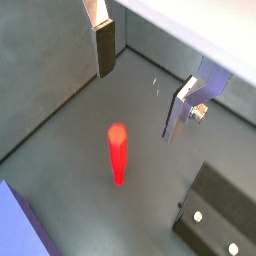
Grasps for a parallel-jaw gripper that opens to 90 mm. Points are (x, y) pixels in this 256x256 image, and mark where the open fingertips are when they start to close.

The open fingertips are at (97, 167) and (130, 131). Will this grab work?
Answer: Yes

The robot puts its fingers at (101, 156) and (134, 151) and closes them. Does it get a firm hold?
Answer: Yes

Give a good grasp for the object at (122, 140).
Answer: [[101, 153], [133, 150]]

